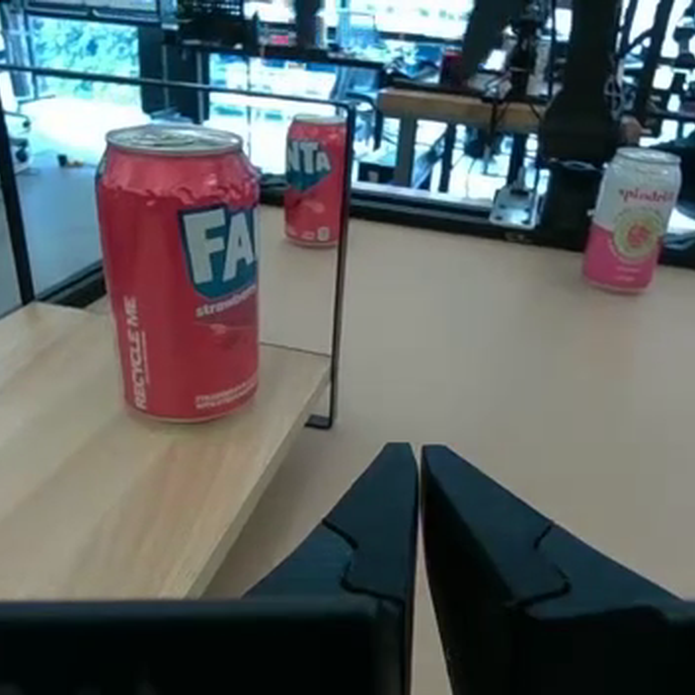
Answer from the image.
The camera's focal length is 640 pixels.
[request] Would a person facing the camera need to reach to their right to get the red can at 180,271?
[reply] yes
[request] If the image were rotated 180 degrees, which side would the red can at 180,271 be on, right or left?
[reply] right
